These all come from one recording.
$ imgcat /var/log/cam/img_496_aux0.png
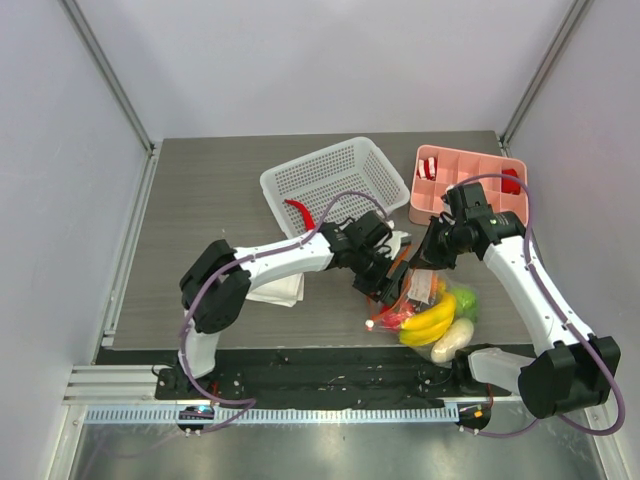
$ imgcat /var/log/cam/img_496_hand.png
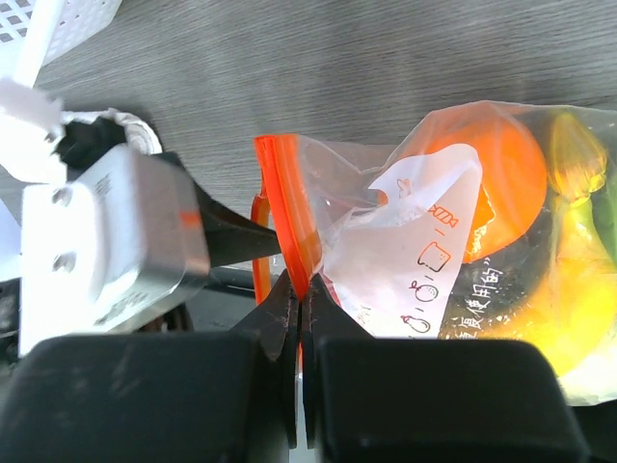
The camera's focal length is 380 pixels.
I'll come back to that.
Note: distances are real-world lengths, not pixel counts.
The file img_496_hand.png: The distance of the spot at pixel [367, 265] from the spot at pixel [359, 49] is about 151 mm.
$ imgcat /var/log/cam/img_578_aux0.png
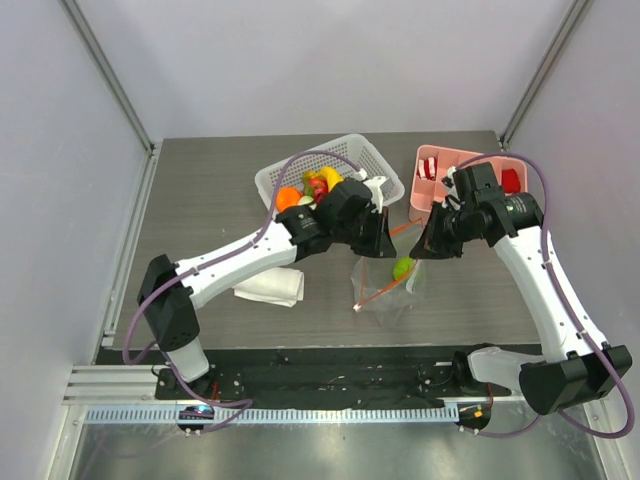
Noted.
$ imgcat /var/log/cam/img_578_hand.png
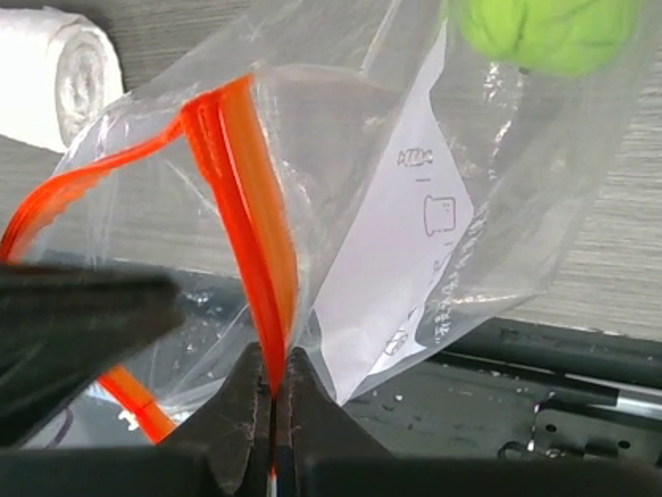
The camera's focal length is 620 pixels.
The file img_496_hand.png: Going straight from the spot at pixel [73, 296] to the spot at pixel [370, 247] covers 115 mm.
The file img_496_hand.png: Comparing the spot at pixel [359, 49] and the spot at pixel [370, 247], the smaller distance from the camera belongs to the spot at pixel [370, 247].
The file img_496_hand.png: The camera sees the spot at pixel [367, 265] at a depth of 166 mm.
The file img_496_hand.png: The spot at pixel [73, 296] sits 91 mm from the camera.
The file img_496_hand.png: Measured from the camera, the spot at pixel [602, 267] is 185 mm away.
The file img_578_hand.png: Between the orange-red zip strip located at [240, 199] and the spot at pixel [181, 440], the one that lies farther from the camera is the orange-red zip strip located at [240, 199].
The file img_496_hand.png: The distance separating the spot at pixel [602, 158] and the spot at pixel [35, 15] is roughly 315 mm.
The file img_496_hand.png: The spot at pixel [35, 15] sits 209 mm from the camera.
